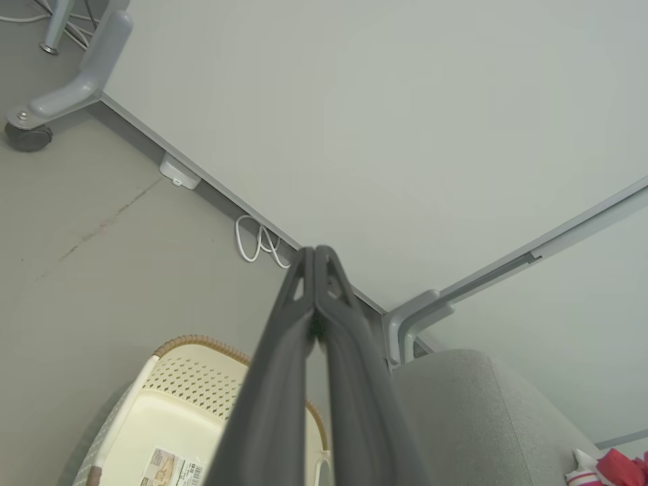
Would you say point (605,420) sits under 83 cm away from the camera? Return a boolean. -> false
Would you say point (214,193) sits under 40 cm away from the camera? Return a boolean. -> false
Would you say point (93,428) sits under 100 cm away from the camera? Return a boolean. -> true
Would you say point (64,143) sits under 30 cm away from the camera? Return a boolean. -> false
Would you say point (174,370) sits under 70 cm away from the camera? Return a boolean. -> true
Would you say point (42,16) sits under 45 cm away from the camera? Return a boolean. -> false
